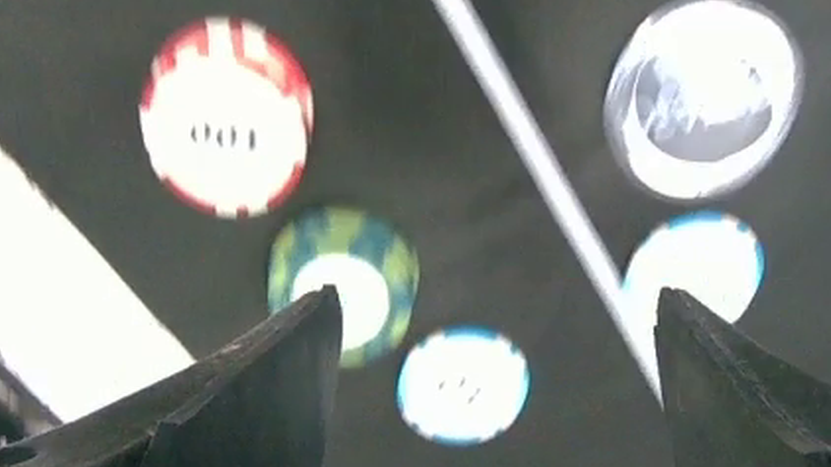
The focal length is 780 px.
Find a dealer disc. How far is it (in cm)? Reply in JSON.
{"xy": [229, 101], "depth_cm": 18.8}
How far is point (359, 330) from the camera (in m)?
0.219
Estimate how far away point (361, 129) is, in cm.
20.3
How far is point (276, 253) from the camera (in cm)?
21.0
